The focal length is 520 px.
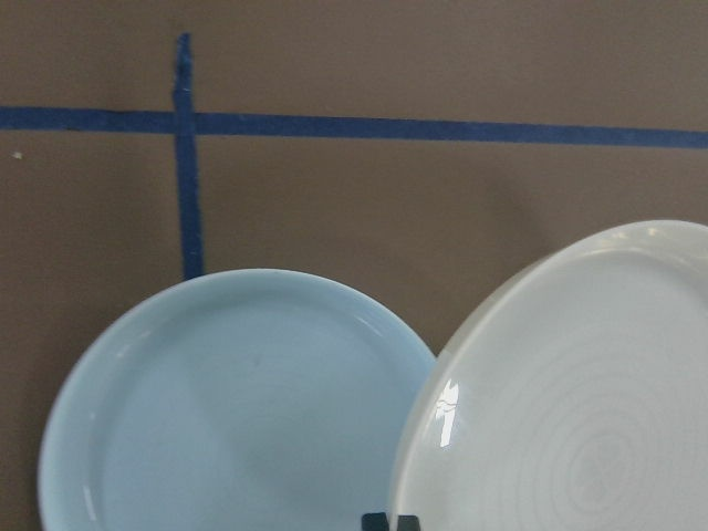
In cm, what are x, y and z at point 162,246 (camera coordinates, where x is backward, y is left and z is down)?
(-24.0, 8.8, -1.3)

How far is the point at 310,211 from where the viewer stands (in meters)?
0.253

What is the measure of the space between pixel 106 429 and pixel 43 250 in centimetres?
8.4

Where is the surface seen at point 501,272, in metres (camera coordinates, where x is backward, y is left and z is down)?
(-0.273, -0.078, -0.001)

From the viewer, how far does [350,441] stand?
0.809 ft

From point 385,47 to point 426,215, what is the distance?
0.085 metres

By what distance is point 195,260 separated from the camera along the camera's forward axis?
24.0 centimetres

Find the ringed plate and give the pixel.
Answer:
[575,399]

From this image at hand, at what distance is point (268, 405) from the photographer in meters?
0.237

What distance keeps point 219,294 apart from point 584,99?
0.215 meters

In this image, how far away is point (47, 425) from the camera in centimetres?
22.9

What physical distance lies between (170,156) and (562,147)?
19.9 centimetres

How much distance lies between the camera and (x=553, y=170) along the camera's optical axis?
0.276 meters

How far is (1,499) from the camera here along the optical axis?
8.96 inches

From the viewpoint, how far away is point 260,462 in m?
0.238

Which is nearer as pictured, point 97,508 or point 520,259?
point 97,508

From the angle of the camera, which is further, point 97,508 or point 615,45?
point 615,45
